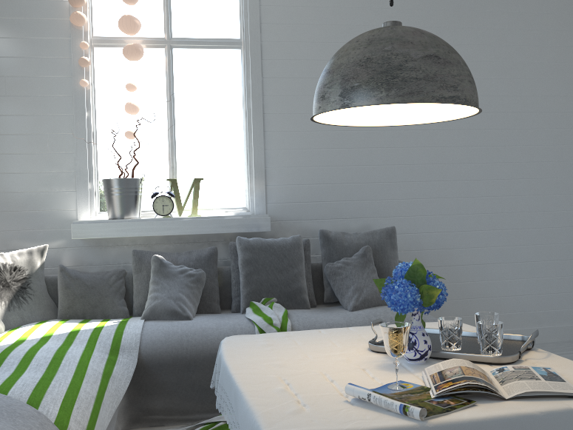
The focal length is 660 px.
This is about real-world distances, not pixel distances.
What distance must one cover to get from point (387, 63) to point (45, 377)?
2154mm

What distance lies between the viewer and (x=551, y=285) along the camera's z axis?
5.80 metres

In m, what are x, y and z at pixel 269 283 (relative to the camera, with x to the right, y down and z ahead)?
(-0.12, 0.50, 4.74)

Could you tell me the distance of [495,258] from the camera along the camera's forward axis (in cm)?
572

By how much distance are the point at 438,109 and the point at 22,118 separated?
3729 millimetres

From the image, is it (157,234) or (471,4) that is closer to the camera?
(157,234)

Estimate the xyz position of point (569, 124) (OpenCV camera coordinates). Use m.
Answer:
(2.56, -0.82, 5.82)

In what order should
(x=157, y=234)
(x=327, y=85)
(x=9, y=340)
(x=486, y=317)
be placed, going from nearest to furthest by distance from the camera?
(x=327, y=85) < (x=486, y=317) < (x=9, y=340) < (x=157, y=234)

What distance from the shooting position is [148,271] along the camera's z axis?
15.8 ft

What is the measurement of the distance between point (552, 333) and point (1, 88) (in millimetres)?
5043

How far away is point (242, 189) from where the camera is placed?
5.46 metres

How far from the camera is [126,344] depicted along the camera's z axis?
401 centimetres

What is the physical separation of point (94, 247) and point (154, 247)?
1.52ft

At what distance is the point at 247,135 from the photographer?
5439 mm

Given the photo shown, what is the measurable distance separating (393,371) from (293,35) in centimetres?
383

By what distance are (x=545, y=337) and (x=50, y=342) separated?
4158 millimetres

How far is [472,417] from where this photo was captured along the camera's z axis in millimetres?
1688

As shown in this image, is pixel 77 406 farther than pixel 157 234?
No

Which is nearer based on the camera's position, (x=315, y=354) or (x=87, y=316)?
(x=315, y=354)

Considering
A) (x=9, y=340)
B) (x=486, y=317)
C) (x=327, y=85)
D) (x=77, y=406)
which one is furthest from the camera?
(x=9, y=340)

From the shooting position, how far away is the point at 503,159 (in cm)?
572

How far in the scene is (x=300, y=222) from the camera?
17.9ft

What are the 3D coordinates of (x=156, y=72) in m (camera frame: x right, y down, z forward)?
(-1.05, -1.15, 5.36)
